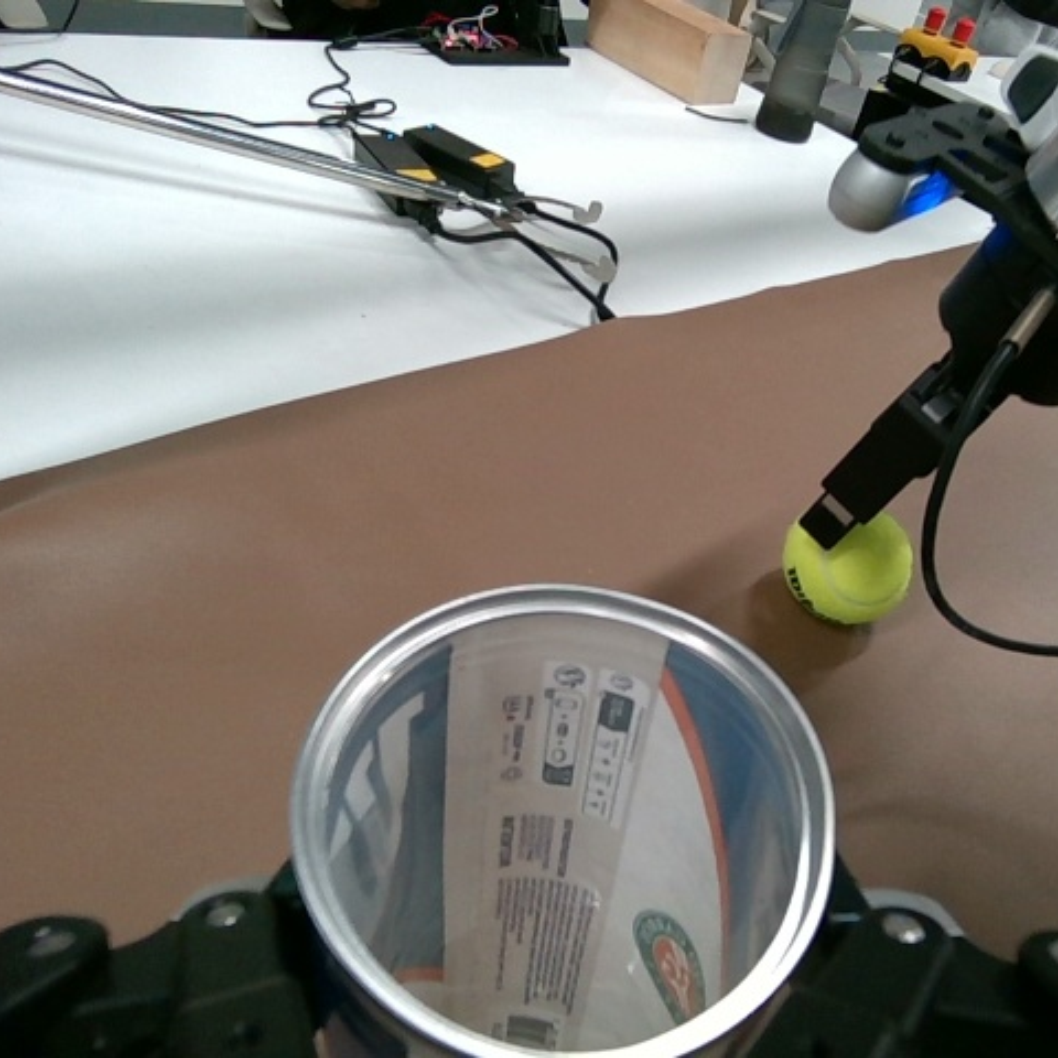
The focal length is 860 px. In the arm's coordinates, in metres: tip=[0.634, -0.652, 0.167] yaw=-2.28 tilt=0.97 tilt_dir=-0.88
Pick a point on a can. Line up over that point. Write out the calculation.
Can: at (563, 799)
Going straight down, the gripper lands at: (557, 917)
Offset right in the image ≈ -0.003 m
Offset up in the image ≈ 0.012 m
Image right, in the arm's axes = (cos(yaw), sin(yaw)) = (cos(-2.28), sin(-2.28)) = (-0.651, -0.759)
Image up, in the arm's axes = (-sin(yaw), cos(yaw)) = (0.759, -0.651)
Move = offset right × image right + offset up × image up = -0.003 × (-0.651, -0.759) + 0.012 × (0.759, -0.651) = (0.011, -0.006) m
Goal = tip + move = (0.634, -0.652) + (0.011, -0.006) = (0.645, -0.658) m
Distance to move = √(0.011² + (-0.006)²) = 0.013 m
Lined up to begin with (within 0.02 m)? 0.013 < 0.02, so yes
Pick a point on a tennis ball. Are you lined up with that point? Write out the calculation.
Tennis ball: at (856, 583)
Going straight down, the gripper lands at: (557, 917)
Offset right in the image ≈ 0.159 m
Offset up in the image ≈ 0.233 m
Image right, in the arm's axes = (cos(yaw), sin(yaw)) = (cos(-2.28), sin(-2.28)) = (-0.651, -0.759)
Image up, in the arm's axes = (-sin(yaw), cos(yaw)) = (0.759, -0.651)
Move = offset right × image right + offset up × image up = 0.159 × (-0.651, -0.759) + 0.233 × (0.759, -0.651) = (0.073, -0.272) m
Goal = tip + move = (0.634, -0.652) + (0.073, -0.272) = (0.707, -0.924) m
Distance to move = √(0.073² + (-0.272)²) = 0.282 m
Lined up (within 0.02 m)? 0.282 ≥ 0.02, so no
